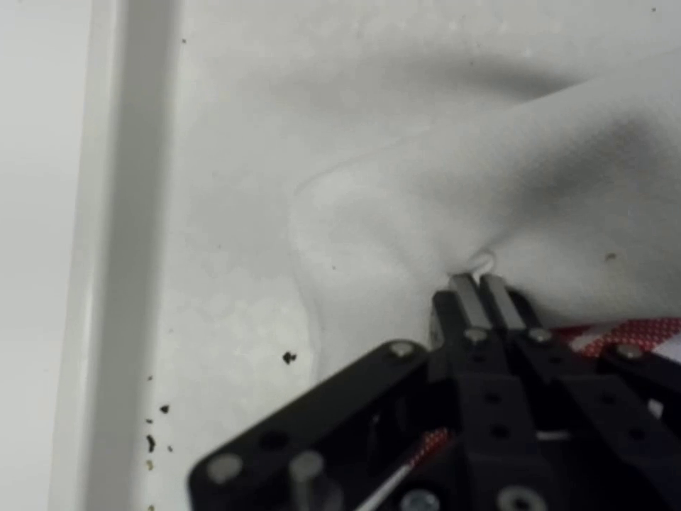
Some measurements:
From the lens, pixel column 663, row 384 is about 106 mm away.
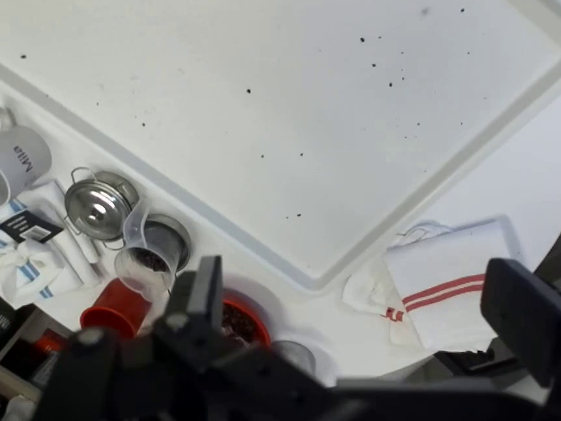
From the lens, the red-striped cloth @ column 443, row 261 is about 622 mm away.
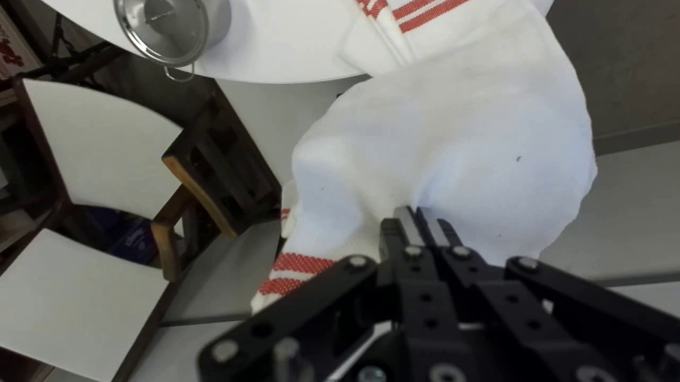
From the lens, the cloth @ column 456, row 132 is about 178 mm away.
